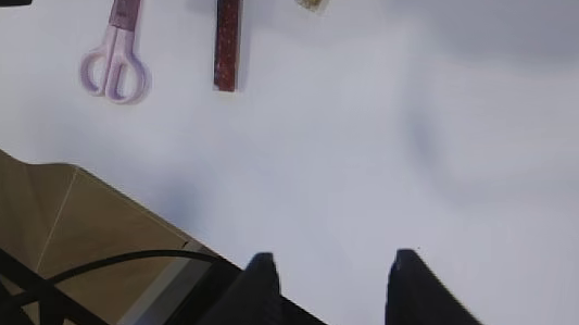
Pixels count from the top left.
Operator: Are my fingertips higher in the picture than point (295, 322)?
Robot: yes
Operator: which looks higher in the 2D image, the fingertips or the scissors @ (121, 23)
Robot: the scissors @ (121, 23)
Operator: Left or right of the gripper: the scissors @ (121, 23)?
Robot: left
